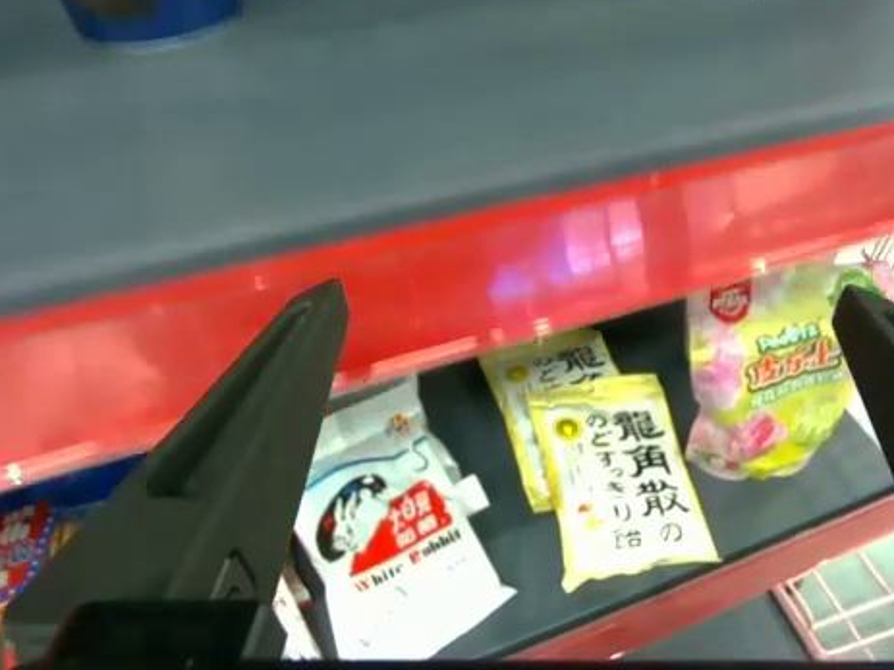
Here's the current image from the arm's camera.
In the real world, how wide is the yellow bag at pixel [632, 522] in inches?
4.7 inches, roughly.
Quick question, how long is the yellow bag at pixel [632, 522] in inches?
I'd guess 7.1 inches.
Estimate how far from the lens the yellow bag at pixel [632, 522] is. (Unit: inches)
I'd say 20.6 inches.
